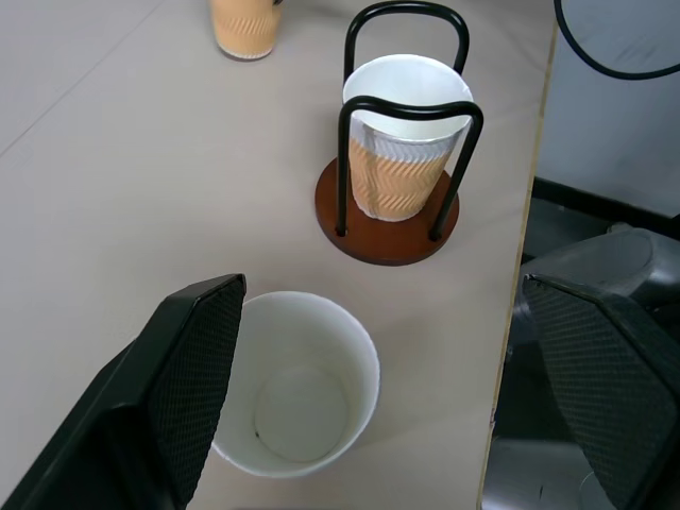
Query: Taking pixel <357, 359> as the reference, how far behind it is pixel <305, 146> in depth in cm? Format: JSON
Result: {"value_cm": 14.5}
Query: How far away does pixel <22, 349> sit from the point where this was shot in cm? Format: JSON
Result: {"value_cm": 25.5}
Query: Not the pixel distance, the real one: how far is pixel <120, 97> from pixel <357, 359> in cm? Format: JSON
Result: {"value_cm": 32.4}
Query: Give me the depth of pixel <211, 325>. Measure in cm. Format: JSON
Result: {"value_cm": 8.2}
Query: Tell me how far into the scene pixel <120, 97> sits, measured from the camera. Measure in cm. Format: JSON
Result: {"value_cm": 36.3}
